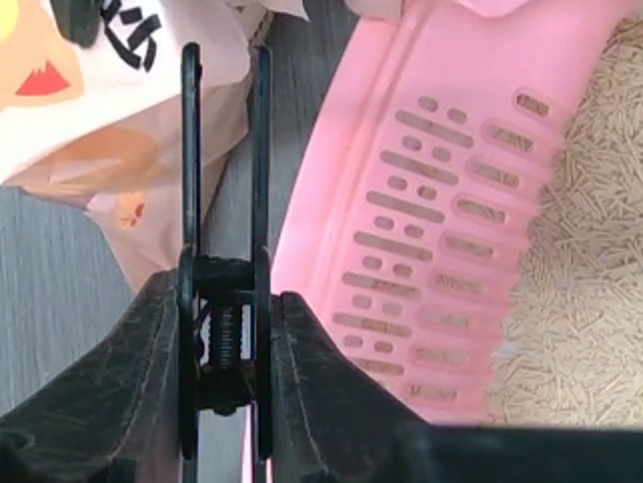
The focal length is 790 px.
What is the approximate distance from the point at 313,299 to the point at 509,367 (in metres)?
0.124

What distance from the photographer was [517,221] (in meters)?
0.257

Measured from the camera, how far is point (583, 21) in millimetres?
241

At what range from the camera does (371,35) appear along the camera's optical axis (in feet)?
0.823

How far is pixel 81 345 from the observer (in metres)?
0.362

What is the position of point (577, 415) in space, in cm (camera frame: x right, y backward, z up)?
(10.6, -34.1, -7.2)

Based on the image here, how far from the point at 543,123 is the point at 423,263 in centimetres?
5.8

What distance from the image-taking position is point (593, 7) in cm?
23.9

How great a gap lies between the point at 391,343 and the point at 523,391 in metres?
0.112

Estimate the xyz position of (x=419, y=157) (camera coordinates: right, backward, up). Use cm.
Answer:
(3.0, -24.7, 2.6)

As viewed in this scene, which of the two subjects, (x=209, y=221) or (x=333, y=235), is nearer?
(x=333, y=235)

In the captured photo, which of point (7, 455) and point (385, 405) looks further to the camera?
point (385, 405)

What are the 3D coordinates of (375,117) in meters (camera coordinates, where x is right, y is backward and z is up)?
(0.017, -0.247, 0.039)

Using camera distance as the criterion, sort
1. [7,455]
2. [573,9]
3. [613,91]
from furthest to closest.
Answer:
1. [613,91]
2. [573,9]
3. [7,455]

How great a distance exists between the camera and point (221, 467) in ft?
1.183

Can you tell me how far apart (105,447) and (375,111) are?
18.8 centimetres

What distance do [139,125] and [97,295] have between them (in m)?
0.169

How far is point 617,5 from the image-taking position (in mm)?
241

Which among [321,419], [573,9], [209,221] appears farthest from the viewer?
[209,221]

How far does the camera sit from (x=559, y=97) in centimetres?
25.1

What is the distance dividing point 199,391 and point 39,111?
11.7 centimetres

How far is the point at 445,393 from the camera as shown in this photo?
260 mm

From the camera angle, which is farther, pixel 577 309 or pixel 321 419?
pixel 577 309
